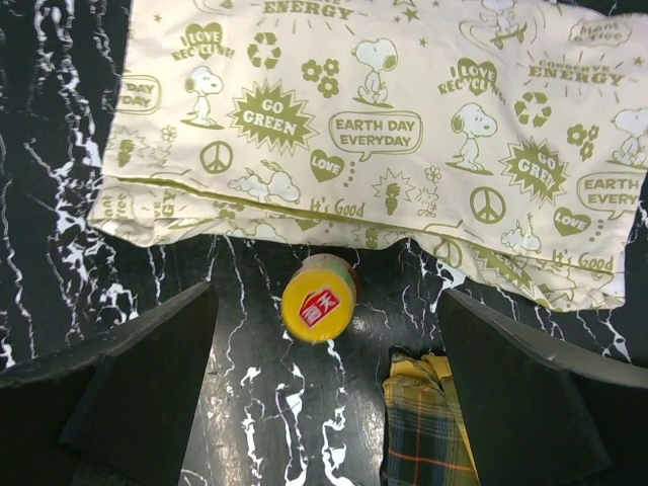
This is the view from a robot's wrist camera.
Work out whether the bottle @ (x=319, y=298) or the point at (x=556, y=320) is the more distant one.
The point at (x=556, y=320).
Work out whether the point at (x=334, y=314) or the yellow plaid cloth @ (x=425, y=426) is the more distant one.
The yellow plaid cloth @ (x=425, y=426).
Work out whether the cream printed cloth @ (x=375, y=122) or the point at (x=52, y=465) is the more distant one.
The cream printed cloth @ (x=375, y=122).
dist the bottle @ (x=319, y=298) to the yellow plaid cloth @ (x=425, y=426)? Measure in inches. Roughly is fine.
9 in.
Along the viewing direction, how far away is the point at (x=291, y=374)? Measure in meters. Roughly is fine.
0.37 m.
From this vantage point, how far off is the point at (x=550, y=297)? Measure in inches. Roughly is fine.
14 in.
